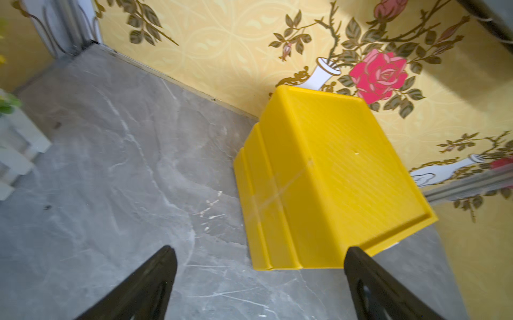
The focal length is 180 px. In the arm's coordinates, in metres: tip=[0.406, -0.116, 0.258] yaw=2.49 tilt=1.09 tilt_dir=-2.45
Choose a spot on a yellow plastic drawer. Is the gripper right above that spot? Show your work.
Yellow plastic drawer: at (330, 194)
Where the gripper would land: (195, 270)
Gap right in the picture ~ 0.095 m
Gap up in the picture ~ 0.059 m
Picture right, in the arm's axes = (cos(yaw), sin(yaw)) = (cos(2.49), sin(2.49)) = (-0.795, 0.606)
Picture up, in the arm's axes = (-sin(yaw), cos(yaw)) = (-0.606, -0.795)
Move = gap right * picture right + gap up * picture up = 0.095 * (-0.795, 0.606) + 0.059 * (-0.606, -0.795) = (-0.111, 0.011) m
Target = tip + move = (0.406, -0.116) + (-0.111, 0.011) = (0.295, -0.105) m
Distance to move = sqrt((-0.111)**2 + 0.011**2) = 0.112 m
Lined up (within 0.02 m)? 0.112 >= 0.02, so no
